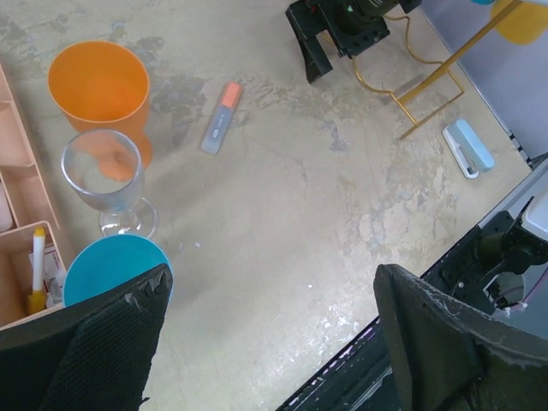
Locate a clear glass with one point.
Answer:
[103, 171]

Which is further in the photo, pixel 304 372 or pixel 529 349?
pixel 304 372

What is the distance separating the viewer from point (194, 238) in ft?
1.616

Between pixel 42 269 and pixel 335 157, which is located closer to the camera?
pixel 42 269

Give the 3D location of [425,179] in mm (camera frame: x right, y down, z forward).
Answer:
(264, -45, 620)

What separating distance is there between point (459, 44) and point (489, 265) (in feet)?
1.532

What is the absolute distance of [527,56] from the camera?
654mm

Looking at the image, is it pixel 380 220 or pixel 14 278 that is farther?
pixel 380 220

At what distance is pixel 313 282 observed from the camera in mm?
521

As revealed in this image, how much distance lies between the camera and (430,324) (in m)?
0.099

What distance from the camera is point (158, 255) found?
0.323 meters

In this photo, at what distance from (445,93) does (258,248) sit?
1.576 ft

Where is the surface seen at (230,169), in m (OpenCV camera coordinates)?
(-0.061, -0.050, 0.530)

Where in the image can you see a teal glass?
[116, 261]

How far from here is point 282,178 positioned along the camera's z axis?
548 millimetres

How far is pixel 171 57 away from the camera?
551 mm

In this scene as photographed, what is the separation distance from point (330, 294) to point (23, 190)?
1.325 feet

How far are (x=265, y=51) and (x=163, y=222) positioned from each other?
31.9cm

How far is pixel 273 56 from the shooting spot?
59.9cm
